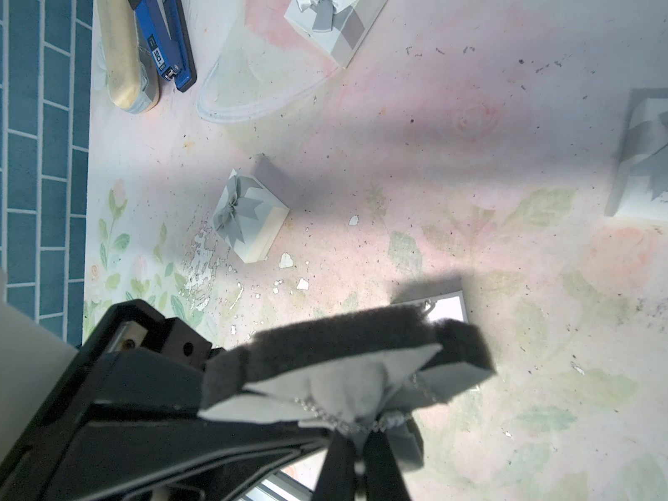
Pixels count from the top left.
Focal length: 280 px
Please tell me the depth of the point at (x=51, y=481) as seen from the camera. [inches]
3 in
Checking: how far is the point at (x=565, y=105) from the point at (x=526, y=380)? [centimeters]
21 cm
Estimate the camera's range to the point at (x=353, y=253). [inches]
12 in
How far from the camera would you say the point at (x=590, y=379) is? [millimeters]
205 mm
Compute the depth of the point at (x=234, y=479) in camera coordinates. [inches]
4 in
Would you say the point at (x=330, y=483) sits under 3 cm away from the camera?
no
